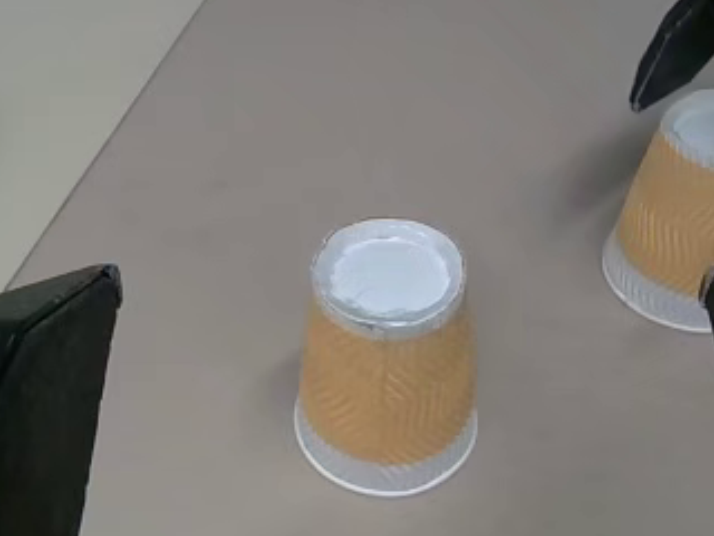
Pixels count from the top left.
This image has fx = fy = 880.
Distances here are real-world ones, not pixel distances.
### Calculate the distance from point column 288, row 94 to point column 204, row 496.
About 263 millimetres apart.

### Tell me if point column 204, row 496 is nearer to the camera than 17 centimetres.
No.

